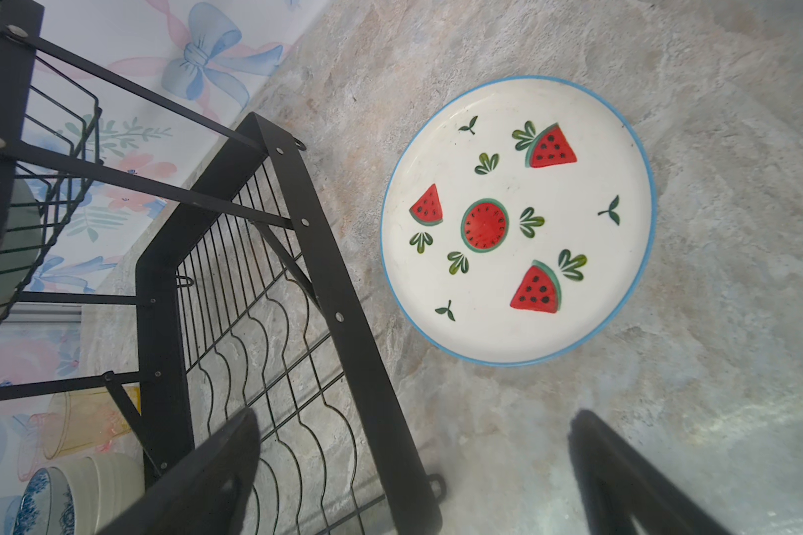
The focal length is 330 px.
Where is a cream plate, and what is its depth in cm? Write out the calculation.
Pixel: (517, 216)
Edges: (518, 78), (518, 364)
Span in pixels = 364 - 78 = 286 px
Actual span ≈ 20.2 cm
Depth = focal length × actual span / span in pixels = 330 × 20.2 / 286 = 23.3 cm
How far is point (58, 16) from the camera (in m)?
0.39
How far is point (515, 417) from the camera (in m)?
0.24
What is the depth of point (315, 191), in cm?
36.2
